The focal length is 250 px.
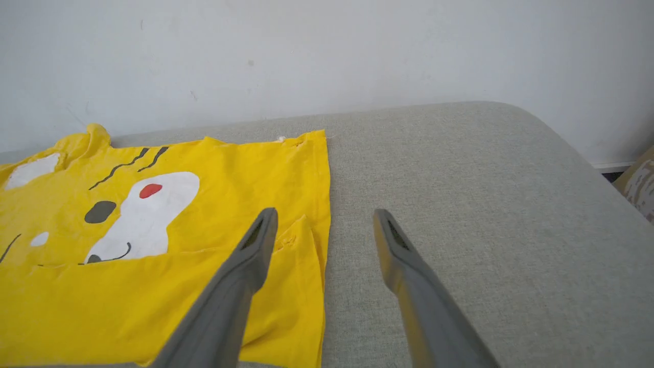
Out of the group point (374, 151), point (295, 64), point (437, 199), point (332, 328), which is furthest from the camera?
point (295, 64)

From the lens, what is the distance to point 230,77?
0.448m

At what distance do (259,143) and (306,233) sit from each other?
0.156m

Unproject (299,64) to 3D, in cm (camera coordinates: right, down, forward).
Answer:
(-4.5, -20.4, 43.5)

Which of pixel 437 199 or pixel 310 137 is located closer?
pixel 437 199

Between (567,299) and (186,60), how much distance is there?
0.563 meters

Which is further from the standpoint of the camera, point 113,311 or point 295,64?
point 295,64

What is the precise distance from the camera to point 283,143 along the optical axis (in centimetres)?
31.1

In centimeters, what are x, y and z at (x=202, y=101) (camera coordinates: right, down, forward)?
(-23.5, -15.4, 47.9)

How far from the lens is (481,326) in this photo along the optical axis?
166 millimetres

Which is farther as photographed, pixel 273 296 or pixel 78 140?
pixel 78 140

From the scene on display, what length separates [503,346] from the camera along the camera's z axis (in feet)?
0.516

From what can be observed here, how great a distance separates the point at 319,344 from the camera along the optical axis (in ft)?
0.507

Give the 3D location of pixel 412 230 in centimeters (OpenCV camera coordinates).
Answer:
(7.5, 4.2, 21.6)

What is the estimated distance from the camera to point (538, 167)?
0.878ft

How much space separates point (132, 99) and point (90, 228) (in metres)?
0.337

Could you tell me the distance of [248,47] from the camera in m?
0.412

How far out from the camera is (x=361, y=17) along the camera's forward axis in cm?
38.5

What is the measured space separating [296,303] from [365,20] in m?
0.408

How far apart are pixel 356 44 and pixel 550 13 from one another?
31.1 cm

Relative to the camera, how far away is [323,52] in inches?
16.66

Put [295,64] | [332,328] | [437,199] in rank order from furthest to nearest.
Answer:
1. [295,64]
2. [437,199]
3. [332,328]

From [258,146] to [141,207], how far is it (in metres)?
0.140
